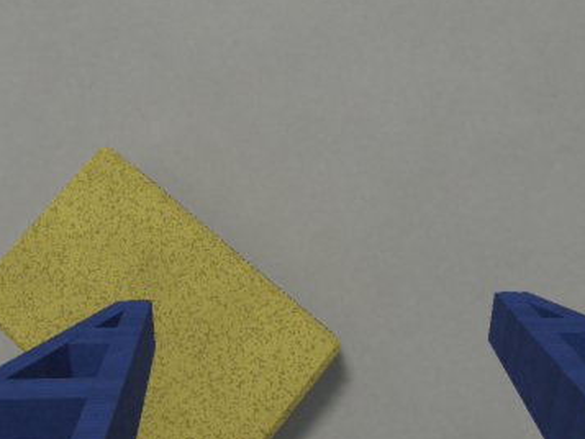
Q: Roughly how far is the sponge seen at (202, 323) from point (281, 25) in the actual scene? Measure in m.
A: 0.127 meters.
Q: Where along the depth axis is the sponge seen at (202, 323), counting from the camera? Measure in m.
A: 0.187 meters.
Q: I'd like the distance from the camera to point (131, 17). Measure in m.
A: 0.243 meters.
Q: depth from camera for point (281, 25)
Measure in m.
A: 0.238 meters.
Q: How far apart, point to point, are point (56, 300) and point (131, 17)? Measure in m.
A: 0.125 meters.
